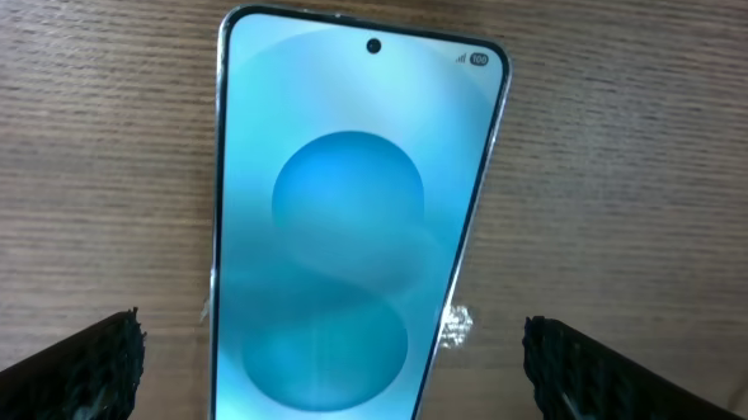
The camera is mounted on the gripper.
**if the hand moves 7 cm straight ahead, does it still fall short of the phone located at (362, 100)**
No

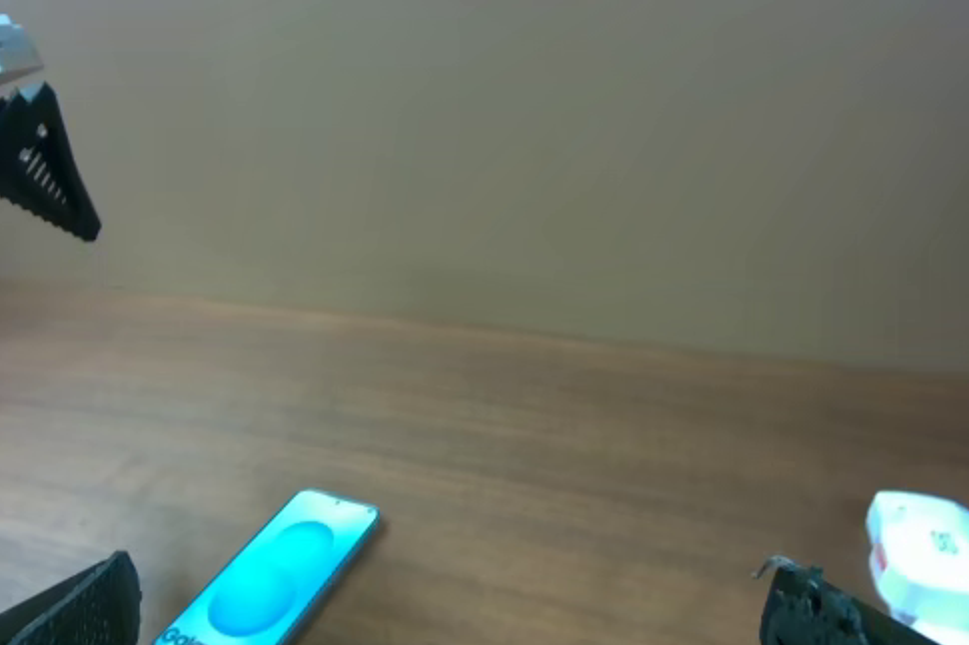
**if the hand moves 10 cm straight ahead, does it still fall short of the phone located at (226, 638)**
Yes

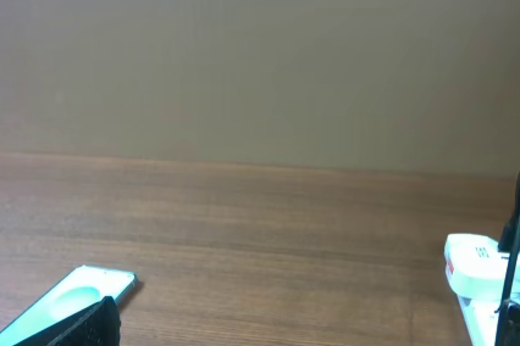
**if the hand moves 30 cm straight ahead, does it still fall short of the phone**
No

